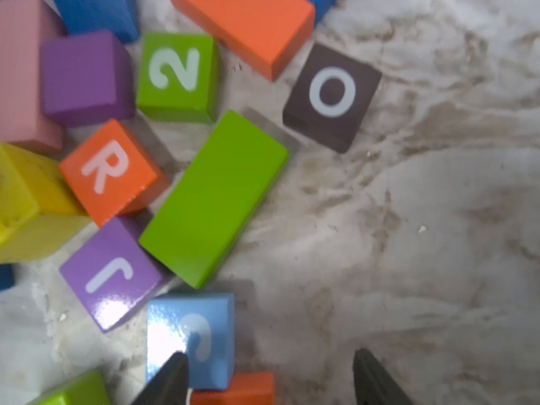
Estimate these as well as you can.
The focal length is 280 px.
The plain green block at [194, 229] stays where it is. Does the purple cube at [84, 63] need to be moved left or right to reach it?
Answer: Right
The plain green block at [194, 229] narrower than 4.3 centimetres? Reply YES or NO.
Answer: YES
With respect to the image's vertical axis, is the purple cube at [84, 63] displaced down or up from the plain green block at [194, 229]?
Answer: Up
